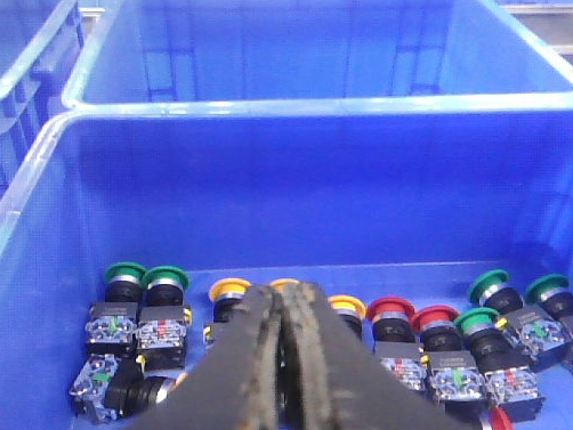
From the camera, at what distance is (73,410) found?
37.9 cm

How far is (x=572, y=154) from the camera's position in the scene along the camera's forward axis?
0.441 metres

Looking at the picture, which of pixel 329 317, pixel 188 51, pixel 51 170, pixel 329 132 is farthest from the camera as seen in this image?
pixel 188 51

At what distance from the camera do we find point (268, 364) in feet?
0.270

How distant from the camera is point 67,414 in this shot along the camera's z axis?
372mm

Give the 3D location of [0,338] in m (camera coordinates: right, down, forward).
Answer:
(-0.141, 0.061, 0.281)

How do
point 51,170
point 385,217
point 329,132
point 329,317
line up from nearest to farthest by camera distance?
point 329,317 < point 51,170 < point 329,132 < point 385,217

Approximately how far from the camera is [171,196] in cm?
43.9

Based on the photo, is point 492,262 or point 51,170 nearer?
point 51,170

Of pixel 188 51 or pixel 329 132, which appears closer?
pixel 329 132

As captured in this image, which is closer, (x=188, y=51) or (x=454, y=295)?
(x=454, y=295)

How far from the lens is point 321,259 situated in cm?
49.6

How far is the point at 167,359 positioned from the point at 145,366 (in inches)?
0.60

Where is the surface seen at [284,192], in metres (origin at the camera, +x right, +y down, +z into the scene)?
(-0.001, -0.018, 0.446)

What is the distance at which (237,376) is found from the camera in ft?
0.253

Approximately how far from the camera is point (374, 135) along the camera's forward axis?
1.378ft

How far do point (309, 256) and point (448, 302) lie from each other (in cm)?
12.1

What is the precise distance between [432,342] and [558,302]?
108 millimetres

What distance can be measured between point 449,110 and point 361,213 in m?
0.109

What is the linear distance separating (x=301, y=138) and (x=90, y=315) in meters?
0.205

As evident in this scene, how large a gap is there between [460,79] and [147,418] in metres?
0.654

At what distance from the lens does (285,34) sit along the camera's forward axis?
0.685 metres

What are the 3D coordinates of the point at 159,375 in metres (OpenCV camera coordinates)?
(-0.091, 0.115, 0.406)
